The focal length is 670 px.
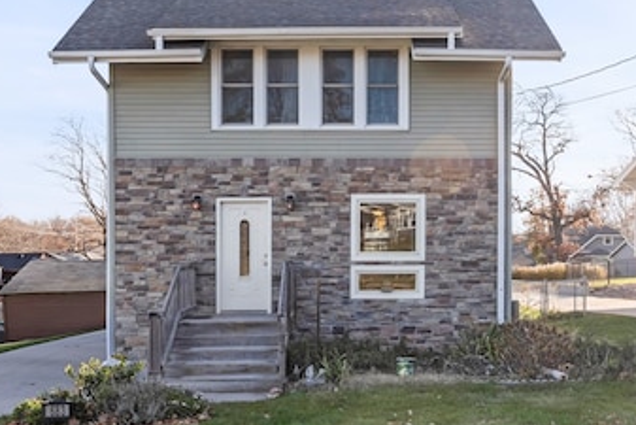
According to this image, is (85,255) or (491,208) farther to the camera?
(85,255)

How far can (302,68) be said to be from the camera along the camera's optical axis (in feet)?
37.6

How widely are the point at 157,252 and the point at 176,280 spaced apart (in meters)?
1.08

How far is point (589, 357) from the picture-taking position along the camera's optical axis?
32.2ft

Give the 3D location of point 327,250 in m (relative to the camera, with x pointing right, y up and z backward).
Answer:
(0.15, -0.64, -11.29)

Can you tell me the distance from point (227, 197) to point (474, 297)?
451 cm

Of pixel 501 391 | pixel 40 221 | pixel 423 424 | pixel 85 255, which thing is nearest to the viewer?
pixel 423 424

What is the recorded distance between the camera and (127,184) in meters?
11.2

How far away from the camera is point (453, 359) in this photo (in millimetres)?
10440

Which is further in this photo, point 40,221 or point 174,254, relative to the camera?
point 40,221

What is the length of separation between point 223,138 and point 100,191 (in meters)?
30.6

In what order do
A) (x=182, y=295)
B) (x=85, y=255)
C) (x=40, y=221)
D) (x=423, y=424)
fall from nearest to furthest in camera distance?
1. (x=423, y=424)
2. (x=182, y=295)
3. (x=85, y=255)
4. (x=40, y=221)

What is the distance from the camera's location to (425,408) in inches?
294

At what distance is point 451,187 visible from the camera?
11.4 metres

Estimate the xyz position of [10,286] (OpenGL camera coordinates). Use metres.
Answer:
(-11.46, -2.73, -24.59)

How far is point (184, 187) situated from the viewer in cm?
1121

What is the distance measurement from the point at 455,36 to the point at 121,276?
22.6ft

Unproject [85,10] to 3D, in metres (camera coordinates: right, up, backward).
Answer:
(-4.29, 3.73, -12.21)

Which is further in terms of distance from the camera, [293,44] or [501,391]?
[293,44]

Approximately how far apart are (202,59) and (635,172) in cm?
1663

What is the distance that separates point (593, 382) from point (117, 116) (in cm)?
841

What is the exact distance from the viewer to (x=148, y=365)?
372 inches

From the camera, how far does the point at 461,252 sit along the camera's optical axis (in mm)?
11355
